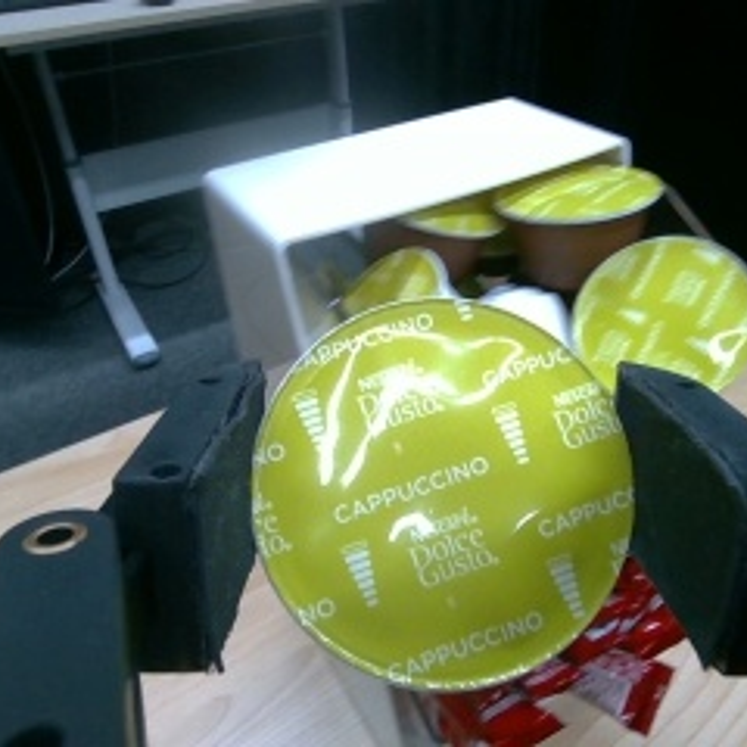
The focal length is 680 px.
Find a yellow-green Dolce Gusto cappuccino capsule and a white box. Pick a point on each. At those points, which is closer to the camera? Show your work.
Yellow-green Dolce Gusto cappuccino capsule: at (443, 505), depth ≈ 8.3 cm
White box: at (294, 200), depth ≈ 21.1 cm
Comparison: 8.3 < 21.1
Closer to the camera: yellow-green Dolce Gusto cappuccino capsule
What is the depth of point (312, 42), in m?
1.961
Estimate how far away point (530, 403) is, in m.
0.088
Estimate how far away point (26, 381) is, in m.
1.599
